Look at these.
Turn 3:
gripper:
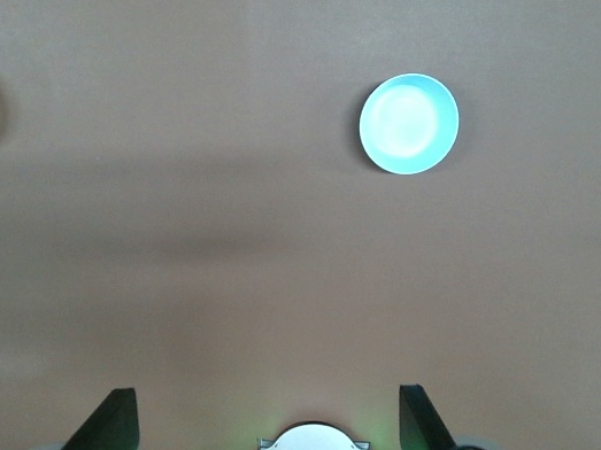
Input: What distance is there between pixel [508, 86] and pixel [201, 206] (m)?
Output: 0.432
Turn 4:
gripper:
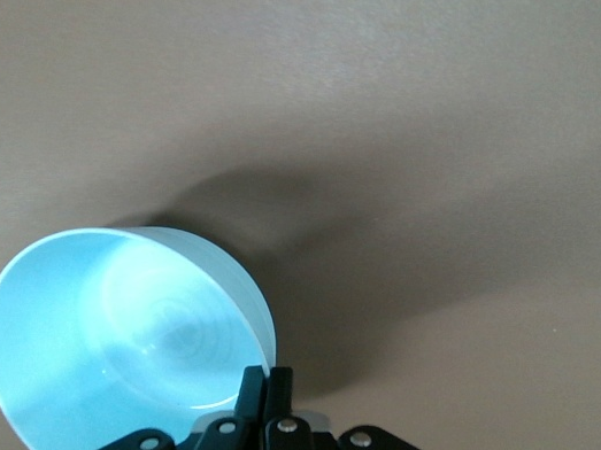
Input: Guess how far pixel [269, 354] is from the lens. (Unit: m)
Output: 0.166
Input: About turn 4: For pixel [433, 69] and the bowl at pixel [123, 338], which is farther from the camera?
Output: bowl at pixel [123, 338]
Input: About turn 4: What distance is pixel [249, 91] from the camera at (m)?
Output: 0.190
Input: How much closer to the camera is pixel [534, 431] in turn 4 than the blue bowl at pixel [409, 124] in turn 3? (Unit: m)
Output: 0.360
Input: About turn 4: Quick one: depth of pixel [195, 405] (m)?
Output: 0.221
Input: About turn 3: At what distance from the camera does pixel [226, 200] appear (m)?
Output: 0.617
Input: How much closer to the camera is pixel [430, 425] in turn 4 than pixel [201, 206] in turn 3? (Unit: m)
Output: 0.399
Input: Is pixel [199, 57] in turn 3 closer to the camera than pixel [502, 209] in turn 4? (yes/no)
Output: no
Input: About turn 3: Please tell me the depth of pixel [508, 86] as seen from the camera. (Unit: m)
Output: 0.563
